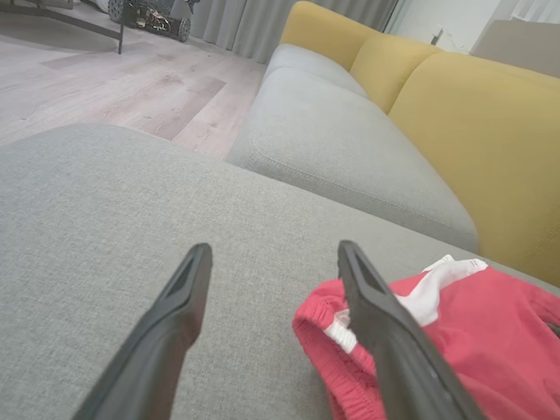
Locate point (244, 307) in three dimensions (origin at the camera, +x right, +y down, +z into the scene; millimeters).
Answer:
(-26, 72, 232)

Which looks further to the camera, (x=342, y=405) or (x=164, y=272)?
(x=164, y=272)

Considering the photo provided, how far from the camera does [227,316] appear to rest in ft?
0.728

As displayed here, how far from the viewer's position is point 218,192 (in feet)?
1.175

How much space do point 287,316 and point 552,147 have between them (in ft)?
2.370

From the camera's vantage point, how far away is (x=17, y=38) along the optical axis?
1581 millimetres

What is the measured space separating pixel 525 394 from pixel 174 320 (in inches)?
10.00

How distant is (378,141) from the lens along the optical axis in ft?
2.766

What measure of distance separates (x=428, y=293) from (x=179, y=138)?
48.60 inches

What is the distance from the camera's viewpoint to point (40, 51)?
1.536m

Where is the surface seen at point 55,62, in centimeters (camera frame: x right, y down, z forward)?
(-106.6, -70.3, 148.6)

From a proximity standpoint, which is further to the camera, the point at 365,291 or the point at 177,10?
the point at 177,10

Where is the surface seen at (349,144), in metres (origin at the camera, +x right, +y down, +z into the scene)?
(0.155, -0.146, 0.729)

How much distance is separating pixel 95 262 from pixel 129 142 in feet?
0.727

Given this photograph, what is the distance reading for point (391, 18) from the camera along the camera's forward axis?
3133 millimetres

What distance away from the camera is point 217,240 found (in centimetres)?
28.4

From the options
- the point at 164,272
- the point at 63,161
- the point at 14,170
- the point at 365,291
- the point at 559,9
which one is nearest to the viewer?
the point at 365,291

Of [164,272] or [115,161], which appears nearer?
[164,272]

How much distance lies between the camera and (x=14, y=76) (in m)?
1.231

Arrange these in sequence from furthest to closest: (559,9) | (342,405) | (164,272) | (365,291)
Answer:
(559,9)
(164,272)
(342,405)
(365,291)

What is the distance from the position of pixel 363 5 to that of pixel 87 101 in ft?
9.791

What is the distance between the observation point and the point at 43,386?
0.502ft

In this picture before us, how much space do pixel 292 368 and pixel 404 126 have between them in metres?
1.329
